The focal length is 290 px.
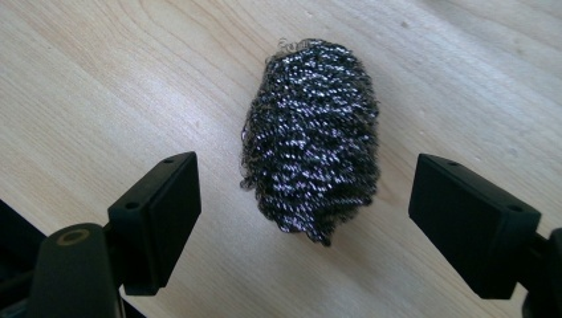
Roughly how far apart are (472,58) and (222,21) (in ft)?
0.363

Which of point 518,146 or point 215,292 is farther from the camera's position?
point 215,292

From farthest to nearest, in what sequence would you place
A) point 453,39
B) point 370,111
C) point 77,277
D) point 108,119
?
1. point 108,119
2. point 453,39
3. point 370,111
4. point 77,277

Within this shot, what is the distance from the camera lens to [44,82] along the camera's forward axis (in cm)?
15.1

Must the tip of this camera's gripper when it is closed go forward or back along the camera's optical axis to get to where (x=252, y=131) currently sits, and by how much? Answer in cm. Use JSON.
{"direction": "back", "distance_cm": 1.8}

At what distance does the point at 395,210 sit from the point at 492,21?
3.46 inches

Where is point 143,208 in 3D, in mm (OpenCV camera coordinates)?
(-31, 11, 65)

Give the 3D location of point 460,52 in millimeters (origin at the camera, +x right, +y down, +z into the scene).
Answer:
(76, -45, 120)

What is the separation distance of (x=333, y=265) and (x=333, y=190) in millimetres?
67

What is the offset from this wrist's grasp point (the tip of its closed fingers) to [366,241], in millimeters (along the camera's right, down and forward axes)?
(32, 33, 23)

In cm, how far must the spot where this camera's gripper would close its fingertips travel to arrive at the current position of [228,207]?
5.0

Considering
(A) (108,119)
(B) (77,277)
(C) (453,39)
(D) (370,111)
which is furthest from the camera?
(A) (108,119)

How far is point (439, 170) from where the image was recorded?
0.275 feet

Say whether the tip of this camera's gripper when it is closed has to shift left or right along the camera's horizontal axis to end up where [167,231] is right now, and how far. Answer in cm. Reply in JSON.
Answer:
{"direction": "left", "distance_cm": 3.8}

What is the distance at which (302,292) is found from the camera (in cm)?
14.3

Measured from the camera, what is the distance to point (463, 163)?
0.412 feet

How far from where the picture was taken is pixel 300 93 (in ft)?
0.292

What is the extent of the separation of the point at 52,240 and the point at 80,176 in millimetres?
110

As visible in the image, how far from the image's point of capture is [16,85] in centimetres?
15.3

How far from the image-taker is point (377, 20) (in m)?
0.123

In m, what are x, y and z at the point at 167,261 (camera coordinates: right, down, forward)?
(-0.030, 0.027, 0.075)

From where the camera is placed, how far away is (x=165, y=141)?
5.68 inches

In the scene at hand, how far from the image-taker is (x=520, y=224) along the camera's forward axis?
0.207ft

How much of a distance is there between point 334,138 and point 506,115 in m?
0.087

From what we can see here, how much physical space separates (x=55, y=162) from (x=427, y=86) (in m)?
0.191

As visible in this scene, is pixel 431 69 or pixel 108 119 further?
pixel 108 119

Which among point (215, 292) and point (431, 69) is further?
point (215, 292)
